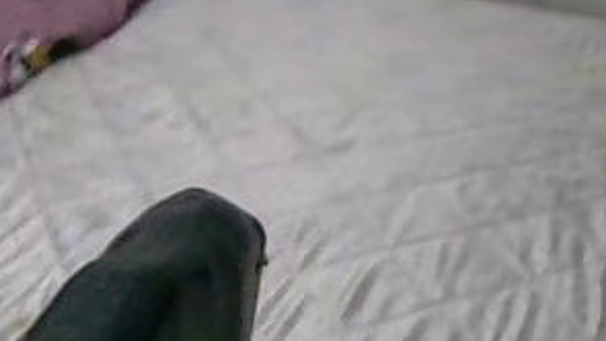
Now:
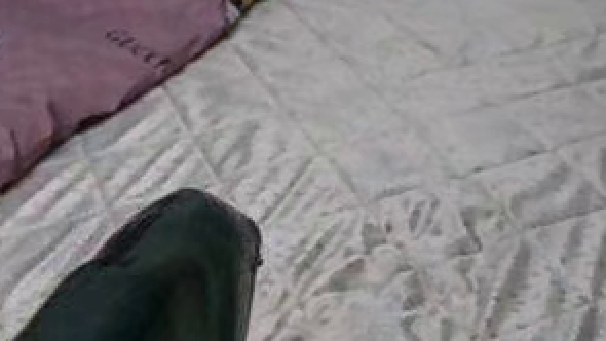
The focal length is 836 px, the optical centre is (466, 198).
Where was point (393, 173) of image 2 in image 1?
[100, 235]
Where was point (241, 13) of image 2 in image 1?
[30, 74]
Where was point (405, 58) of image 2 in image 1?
[166, 125]
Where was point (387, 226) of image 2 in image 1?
hidden
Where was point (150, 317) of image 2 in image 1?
on the gripper
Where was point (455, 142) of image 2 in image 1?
hidden
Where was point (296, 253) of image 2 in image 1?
out of view
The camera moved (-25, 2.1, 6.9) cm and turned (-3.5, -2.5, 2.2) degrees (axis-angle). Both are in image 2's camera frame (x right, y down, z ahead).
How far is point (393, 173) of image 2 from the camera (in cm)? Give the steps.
Same point in image 1: (100, 235)
Lens distortion: small
With the camera's turn undone = (100, 235) rotated by (3.5, 2.5, -2.2) degrees = (144, 197)
Parallax in x = 144 - 393 = -249 px
Pixels from centre = 144 - 466 = -322 px
Depth = (focal length · move right - pixels from centre · move ahead) / parallax = (836 · (-25) - (-322) · 6.9) / (-249) = (-20900 - (-2221.8)) / (-249) = -18678.2 / (-249) = 75.0 cm
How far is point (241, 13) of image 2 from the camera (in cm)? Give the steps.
Same point in image 1: (30, 74)
Lens distortion: small
With the camera's turn undone = (30, 74) rotated by (3.5, 2.5, -2.2) degrees = (66, 41)
Parallax in x = 66 - 241 = -175 px
Pixels from centre = 66 - 466 = -400 px
Depth = (focal length · move right - pixels from centre · move ahead) / parallax = (836 · (-25) - (-400) · 6.9) / (-175) = (-20900 - (-2760)) / (-175) = -18140 / (-175) = 103.7 cm
